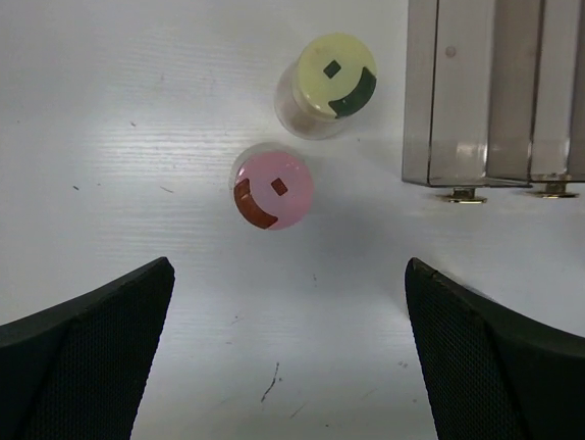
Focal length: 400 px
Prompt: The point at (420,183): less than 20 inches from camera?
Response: Yes.

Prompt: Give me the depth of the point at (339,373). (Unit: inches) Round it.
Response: The camera is 15 inches from the point at (339,373).

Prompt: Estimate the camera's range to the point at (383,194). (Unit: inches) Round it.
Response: The point at (383,194) sits about 14 inches away.

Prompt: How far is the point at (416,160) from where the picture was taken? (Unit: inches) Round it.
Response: Estimated at 14 inches.

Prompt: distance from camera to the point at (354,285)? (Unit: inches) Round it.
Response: The depth is 14 inches.

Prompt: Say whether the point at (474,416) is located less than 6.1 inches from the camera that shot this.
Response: Yes.

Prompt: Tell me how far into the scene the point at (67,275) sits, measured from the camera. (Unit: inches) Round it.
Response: It's about 13 inches away.

